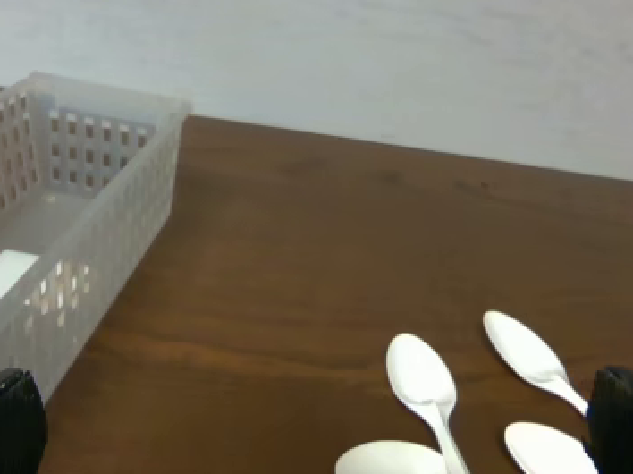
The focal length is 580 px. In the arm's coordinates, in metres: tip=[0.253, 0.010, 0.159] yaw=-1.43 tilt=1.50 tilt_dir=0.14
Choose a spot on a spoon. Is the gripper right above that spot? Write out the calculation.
Spoon: at (422, 383)
Where the gripper would land: below the picture
Offset right in the picture ≈ 0.088 m
Offset up in the picture ≈ 0.181 m
Picture right, in the arm's axes = (cos(yaw), sin(yaw)) = (cos(-1.43), sin(-1.43)) = (0.140, -0.990)
Picture up, in the arm's axes = (-sin(yaw), cos(yaw)) = (0.990, 0.140)
Move = offset right × picture right + offset up × picture up = 0.088 × (0.140, -0.990) + 0.181 × (0.990, 0.140) = (0.192, -0.062) m
New position = tip + move = (0.253, 0.010) + (0.192, -0.062) = (0.445, -0.052) m
Distance to move = √(0.192² + (-0.062)²) = 0.202 m
Lined up (within 0.02 m)? 0.202 ≥ 0.02, so no
